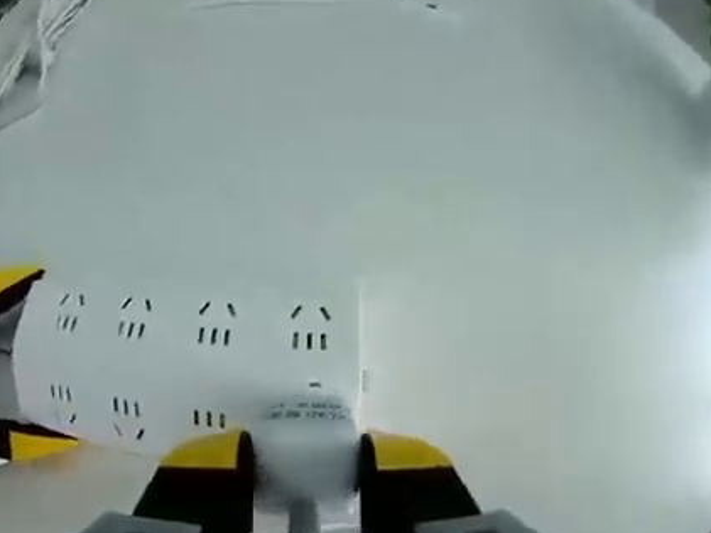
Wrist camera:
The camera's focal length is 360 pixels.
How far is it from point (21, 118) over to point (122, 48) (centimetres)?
12.7
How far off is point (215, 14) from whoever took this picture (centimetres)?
26.5
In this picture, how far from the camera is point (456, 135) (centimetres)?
24.3
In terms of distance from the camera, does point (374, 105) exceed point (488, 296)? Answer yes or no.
Yes.
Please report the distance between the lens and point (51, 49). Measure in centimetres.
22.9
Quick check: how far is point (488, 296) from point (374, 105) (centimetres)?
15.4
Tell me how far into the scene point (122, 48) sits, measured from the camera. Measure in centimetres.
24.4
